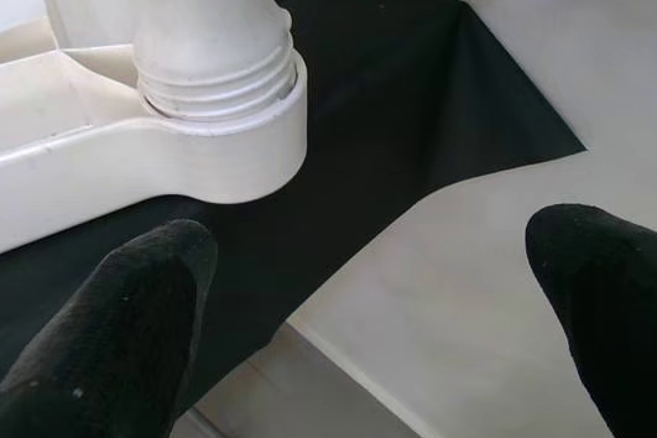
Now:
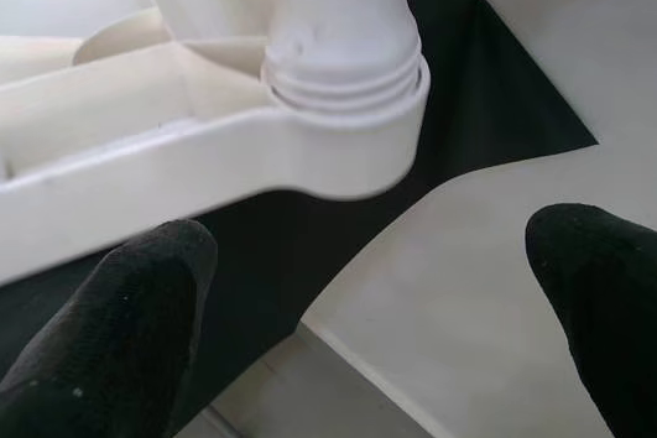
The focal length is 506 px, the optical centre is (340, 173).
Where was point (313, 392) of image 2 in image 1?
[302, 395]
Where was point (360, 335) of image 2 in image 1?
[346, 337]
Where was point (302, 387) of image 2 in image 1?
[291, 390]
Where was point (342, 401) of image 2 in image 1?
[330, 403]
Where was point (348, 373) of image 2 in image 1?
[336, 375]
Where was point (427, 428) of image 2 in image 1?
[415, 429]
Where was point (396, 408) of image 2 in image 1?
[384, 410]
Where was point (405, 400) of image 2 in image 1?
[392, 401]
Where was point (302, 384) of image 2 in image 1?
[291, 387]
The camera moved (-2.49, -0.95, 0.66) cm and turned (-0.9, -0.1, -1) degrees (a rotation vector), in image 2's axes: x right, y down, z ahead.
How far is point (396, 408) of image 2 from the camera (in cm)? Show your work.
In image 1: (384, 410)
Lens distortion: small
Corrected for the turn = (384, 410) rotated by (0.9, 0.1, 1) degrees = (381, 401)
Parallax in x = 381 - 396 = -15 px
Pixels from centre = 381 - 340 = 41 px
Depth = (focal length * move right - pixels from centre * move ahead) / parallax = (506 * (-2.49) - 41 * 0.66) / (-15) = (-1259.94 - 27.06) / (-15) = -1287 / (-15) = 85.8 cm
